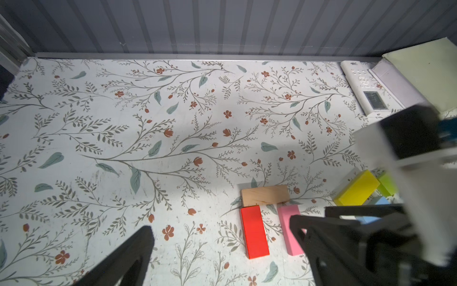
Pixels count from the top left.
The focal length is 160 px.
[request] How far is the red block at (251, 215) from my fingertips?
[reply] approx 15.0 cm
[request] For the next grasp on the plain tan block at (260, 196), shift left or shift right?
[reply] I'm going with right.
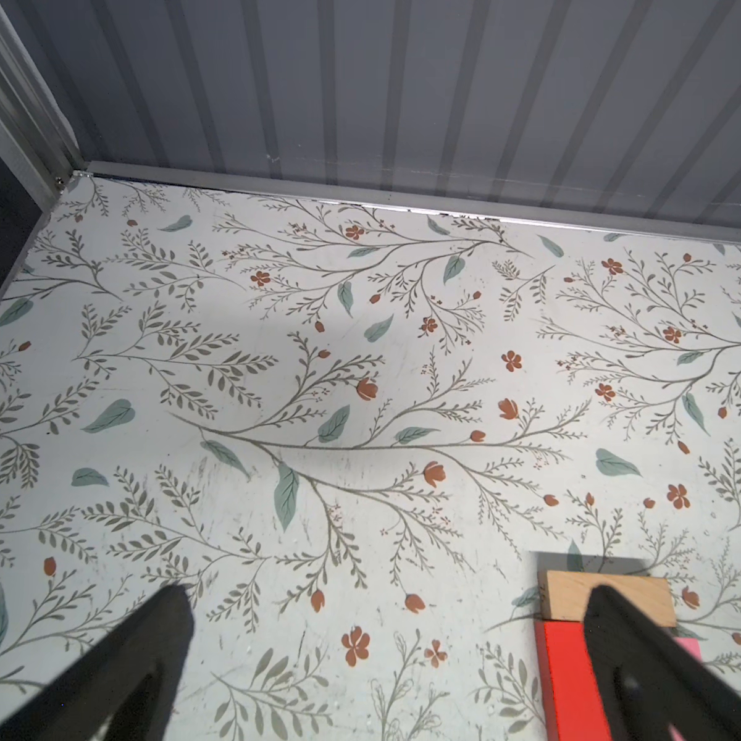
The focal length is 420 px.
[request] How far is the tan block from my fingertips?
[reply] approx 19.5 cm
